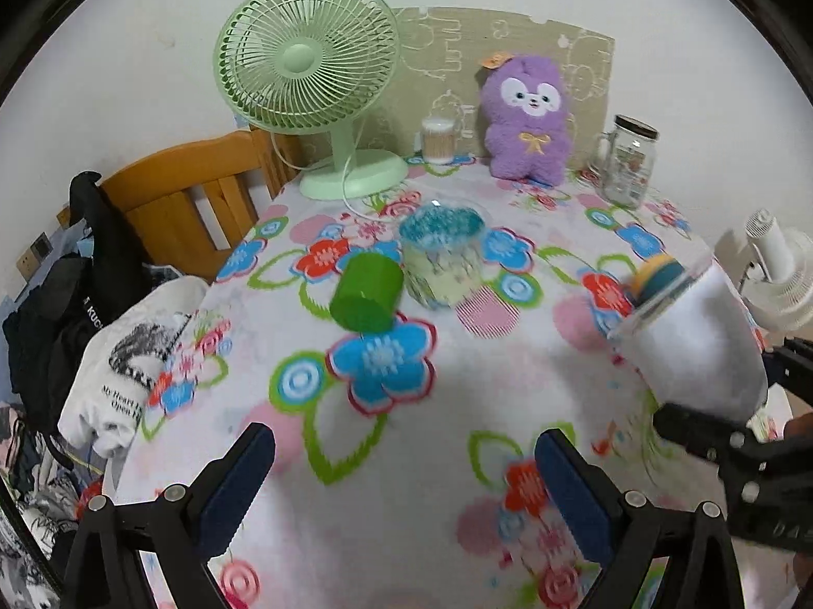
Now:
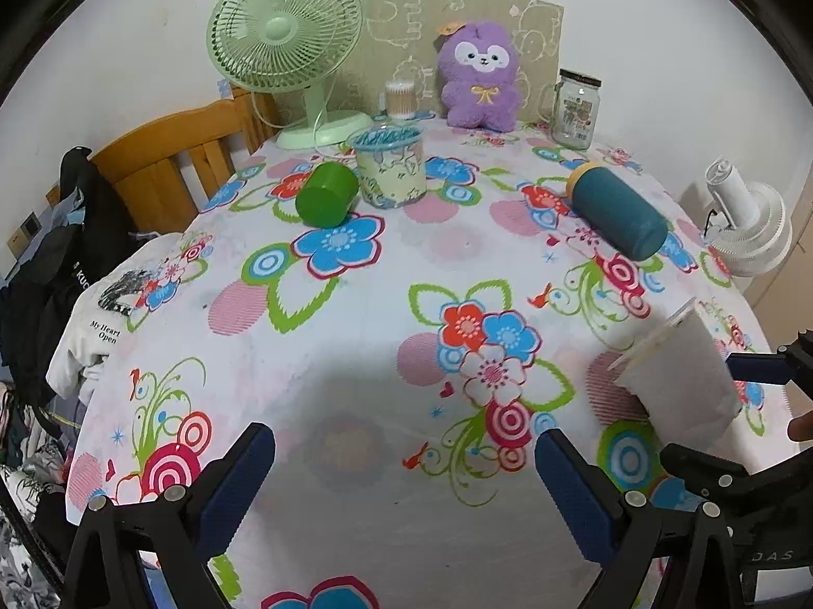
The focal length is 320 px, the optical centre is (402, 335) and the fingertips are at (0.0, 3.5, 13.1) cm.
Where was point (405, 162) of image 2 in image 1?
[464, 263]
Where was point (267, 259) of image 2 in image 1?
[298, 374]
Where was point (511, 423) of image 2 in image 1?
[561, 586]
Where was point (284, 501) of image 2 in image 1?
out of view
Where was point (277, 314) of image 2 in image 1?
[317, 459]
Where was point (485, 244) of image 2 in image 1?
[550, 370]
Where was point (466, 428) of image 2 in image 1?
[520, 594]
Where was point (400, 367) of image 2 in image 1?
[459, 538]
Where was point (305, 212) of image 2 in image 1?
[342, 316]
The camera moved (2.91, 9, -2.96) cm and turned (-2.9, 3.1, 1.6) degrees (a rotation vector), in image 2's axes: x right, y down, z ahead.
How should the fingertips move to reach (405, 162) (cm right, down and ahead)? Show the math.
Same point in image 1: (464, 263)
Lens distortion: too large to triangulate
Depth: about 25.6 cm
Right of the camera: about 0.2 cm
Down from the camera: about -15.5 cm
Offset = (right, down, depth) - fingertips = (0.2, -15.5, 25.6) - (0.0, 3.5, 13.1) = (0.2, -19.0, 12.5) cm
Between the fingers? no
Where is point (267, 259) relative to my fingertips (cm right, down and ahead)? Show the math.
Same point in image 1: (298, 374)
Lens distortion: too large to triangulate
Depth: about 26.4 cm
Right of the camera: about -12.2 cm
Down from the camera: about -6.9 cm
Offset = (right, down, depth) - fingertips = (-12.2, -6.9, 26.4) - (0.0, 3.5, 13.1) = (-12.2, -10.4, 13.3) cm
Between the fingers? no
